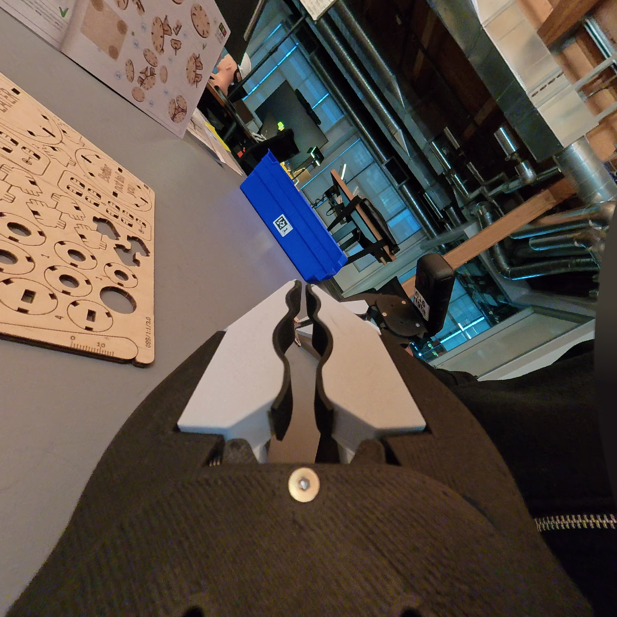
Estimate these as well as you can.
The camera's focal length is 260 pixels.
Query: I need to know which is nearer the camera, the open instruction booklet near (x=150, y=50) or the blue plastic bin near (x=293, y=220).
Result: The open instruction booklet is in front.
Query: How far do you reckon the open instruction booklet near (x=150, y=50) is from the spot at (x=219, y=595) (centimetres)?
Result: Close to 48.1 centimetres.
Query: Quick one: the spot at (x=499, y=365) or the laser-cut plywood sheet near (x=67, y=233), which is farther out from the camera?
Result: The spot at (x=499, y=365) is further away.
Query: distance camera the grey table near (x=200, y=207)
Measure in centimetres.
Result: I'd estimate 31.9 centimetres.
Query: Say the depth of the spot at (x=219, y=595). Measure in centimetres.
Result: About 3.8 centimetres from the camera.
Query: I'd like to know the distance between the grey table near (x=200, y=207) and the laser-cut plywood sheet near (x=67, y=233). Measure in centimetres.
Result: About 20.4 centimetres.
